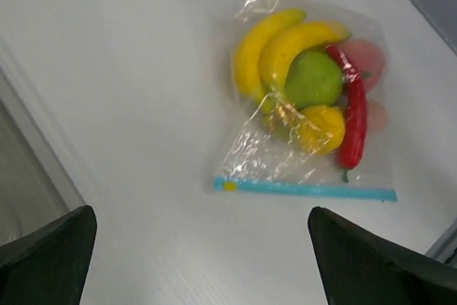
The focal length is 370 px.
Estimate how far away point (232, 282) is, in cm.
40.7
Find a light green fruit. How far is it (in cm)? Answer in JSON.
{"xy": [315, 78], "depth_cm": 44.8}
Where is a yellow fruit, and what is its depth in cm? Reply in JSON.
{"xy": [300, 36], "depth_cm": 44.8}
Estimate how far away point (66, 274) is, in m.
0.118
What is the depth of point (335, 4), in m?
0.579
